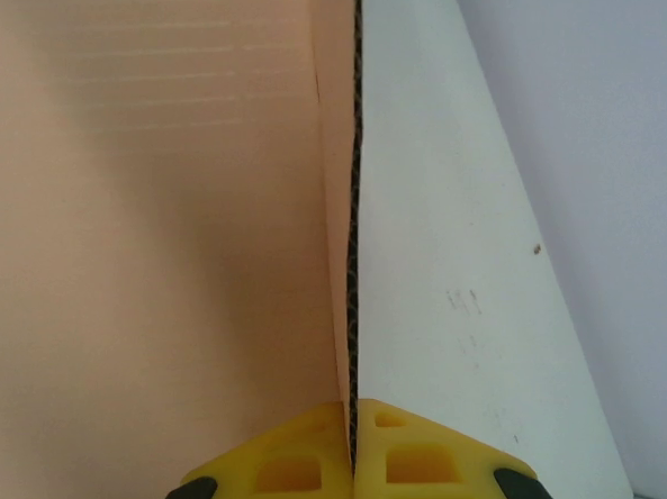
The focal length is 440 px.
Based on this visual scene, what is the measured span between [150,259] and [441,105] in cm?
24.1

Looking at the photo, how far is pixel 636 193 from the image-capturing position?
319 millimetres

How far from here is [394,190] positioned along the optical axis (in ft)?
0.89

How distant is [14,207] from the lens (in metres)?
0.14

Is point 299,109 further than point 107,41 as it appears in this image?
Yes

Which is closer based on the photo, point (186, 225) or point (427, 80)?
point (186, 225)

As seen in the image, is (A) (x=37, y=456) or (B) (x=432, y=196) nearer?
(A) (x=37, y=456)

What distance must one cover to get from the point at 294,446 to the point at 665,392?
1.477 feet

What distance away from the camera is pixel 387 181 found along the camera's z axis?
26.8 cm

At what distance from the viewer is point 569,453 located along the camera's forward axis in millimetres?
393

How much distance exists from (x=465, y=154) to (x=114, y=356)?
10.84 inches

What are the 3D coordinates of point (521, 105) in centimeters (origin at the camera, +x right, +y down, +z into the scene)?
(15.2, -11.7, 35.2)

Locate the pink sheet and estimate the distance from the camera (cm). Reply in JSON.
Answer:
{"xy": [146, 210], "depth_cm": 16.2}

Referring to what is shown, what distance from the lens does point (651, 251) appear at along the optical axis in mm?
333

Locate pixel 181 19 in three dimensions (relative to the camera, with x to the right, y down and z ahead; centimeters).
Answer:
(-6.5, -9.9, 19.0)

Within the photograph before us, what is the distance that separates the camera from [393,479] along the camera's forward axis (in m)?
0.07

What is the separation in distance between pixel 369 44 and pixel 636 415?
43.2 cm

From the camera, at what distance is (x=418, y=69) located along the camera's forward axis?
0.995 feet
